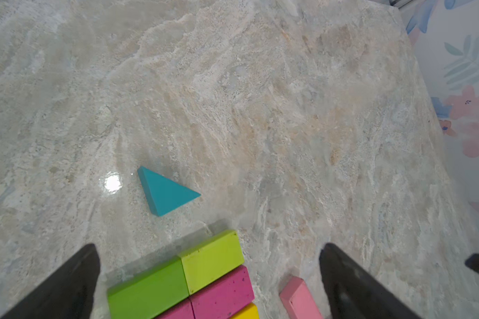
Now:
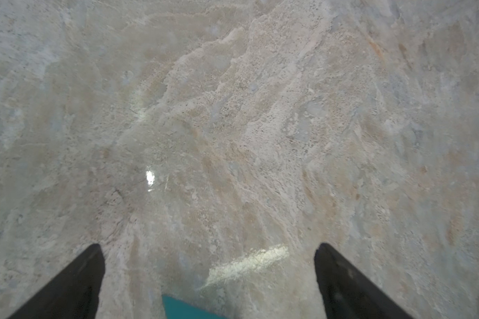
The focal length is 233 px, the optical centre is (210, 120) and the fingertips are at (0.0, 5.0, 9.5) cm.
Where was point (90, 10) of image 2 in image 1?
out of view
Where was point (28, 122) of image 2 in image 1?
[48, 59]
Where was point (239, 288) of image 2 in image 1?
[188, 173]
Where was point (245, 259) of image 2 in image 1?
[191, 157]
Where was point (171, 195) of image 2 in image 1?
[143, 113]
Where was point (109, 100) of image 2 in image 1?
[101, 51]
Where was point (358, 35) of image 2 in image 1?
[273, 26]
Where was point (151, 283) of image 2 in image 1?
[130, 163]
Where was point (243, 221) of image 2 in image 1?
[191, 134]
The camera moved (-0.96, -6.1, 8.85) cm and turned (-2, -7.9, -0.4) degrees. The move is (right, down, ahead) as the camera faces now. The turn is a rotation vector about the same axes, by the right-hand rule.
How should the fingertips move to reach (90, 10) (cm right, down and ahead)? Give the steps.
Same point in image 1: out of view, so can't triangulate
Depth: about 15.9 cm
Right of the camera: about -8.2 cm
Down from the camera: about -7.1 cm
Offset = (right, down, depth) - fingertips = (-8.2, -7.1, 15.9) - (0.0, 5.0, 9.5) = (-8.2, -12.1, 6.4) cm
Would the fingertips close on that exact spot? no
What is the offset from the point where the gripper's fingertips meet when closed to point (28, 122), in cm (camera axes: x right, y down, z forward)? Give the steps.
Same point in image 1: (48, 59)
Lens distortion: small
Without the rotation = (48, 59) rotated by (2, 7.9, 0.4) degrees = (91, 55)
Disparity in y = 55 - 122 = -67 px
Pixels from centre = 55 - 120 = -65 px
Depth = (focal length * move down - pixels from centre * move ahead) / disparity = (233 * (-6.1) - (-65) * 8.85) / (-67) = (-1421.3 - (-575.25)) / (-67) = -846.05 / (-67) = 12.6 cm
Right of the camera = (x - centre x) * depth / focal length = (28 - 210) * 12.6 / 233 = -9.8 cm
Down from the camera = (y - centre y) * depth / focal length = (122 - 120) * 12.6 / 233 = 0.1 cm
Offset = (right, down, depth) - fingertips = (-9.8, 0.1, 12.6) - (0.0, 5.0, 9.5) = (-9.8, -4.9, 3.1) cm
Would the fingertips close on that exact spot? no
